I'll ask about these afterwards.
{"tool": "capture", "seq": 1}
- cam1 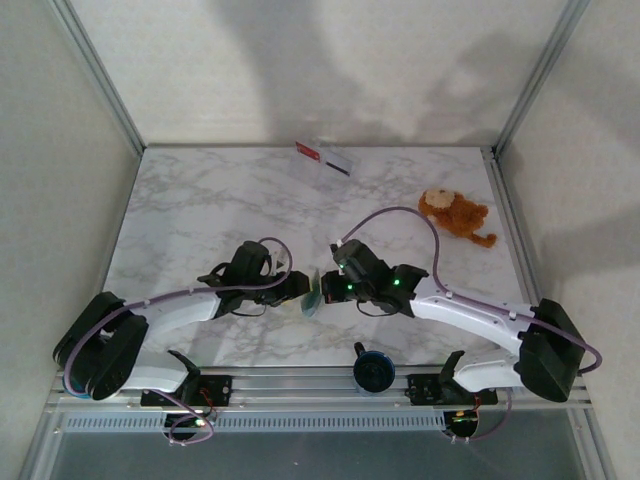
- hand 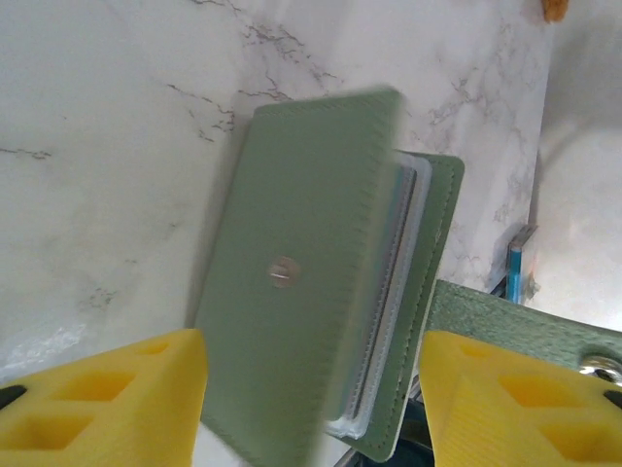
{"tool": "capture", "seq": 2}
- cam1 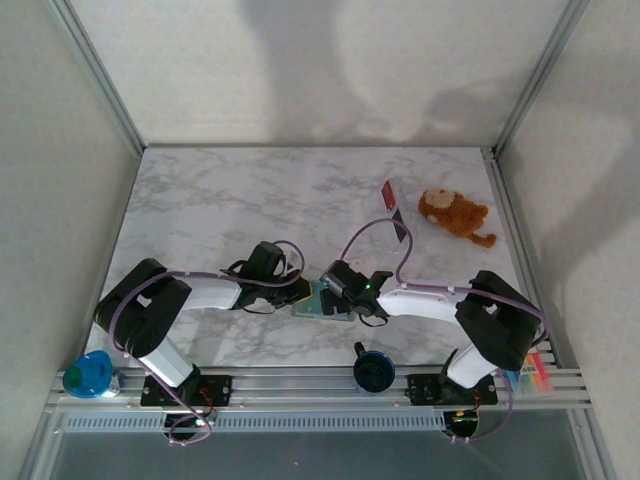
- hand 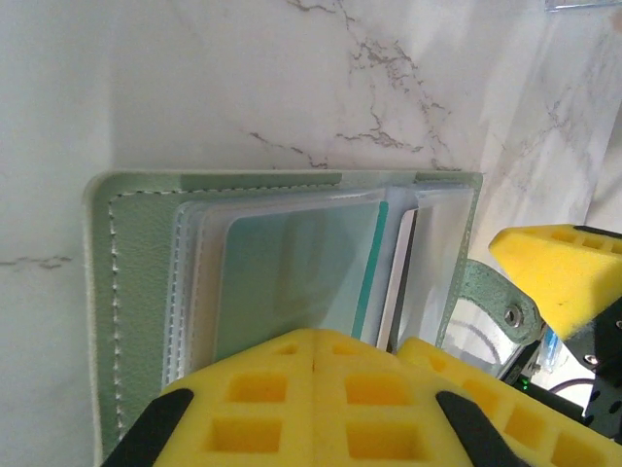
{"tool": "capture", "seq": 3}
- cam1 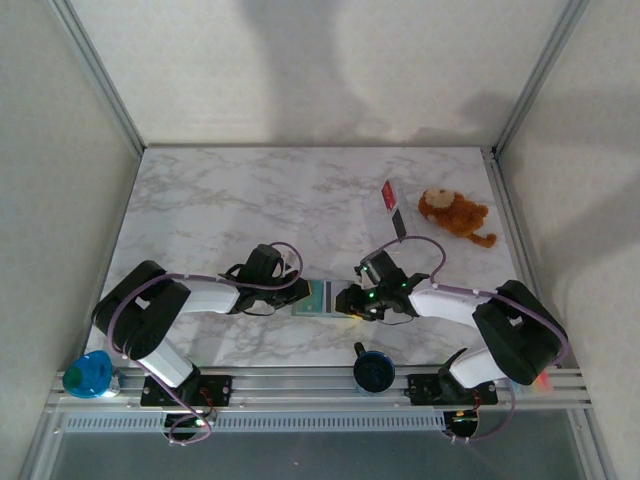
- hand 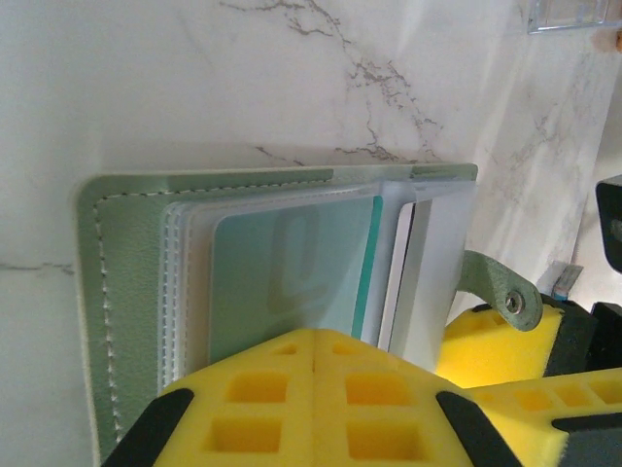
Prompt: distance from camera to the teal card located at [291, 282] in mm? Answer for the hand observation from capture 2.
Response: 83 millimetres

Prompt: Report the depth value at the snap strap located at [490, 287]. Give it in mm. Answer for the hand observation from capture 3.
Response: 171 millimetres

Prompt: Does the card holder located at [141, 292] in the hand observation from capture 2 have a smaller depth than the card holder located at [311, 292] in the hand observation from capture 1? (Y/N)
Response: Y

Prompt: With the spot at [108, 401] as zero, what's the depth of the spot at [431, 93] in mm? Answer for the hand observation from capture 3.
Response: 66 millimetres

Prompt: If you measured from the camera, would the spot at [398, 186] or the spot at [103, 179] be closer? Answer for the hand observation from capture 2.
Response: the spot at [103, 179]

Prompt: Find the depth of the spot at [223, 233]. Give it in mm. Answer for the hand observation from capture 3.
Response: 69 millimetres

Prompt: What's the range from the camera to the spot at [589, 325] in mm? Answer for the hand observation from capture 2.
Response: 177 millimetres

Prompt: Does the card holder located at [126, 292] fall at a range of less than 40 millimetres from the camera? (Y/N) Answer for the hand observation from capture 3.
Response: N

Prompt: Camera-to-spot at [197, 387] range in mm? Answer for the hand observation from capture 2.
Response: 66 millimetres

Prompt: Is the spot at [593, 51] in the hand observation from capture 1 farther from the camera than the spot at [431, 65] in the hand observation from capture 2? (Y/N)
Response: Y

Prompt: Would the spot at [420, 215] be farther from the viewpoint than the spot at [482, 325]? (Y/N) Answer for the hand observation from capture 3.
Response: N

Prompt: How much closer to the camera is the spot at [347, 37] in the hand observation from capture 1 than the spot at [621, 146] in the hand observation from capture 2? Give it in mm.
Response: 354 millimetres

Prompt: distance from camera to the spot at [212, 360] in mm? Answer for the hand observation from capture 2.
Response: 73 millimetres

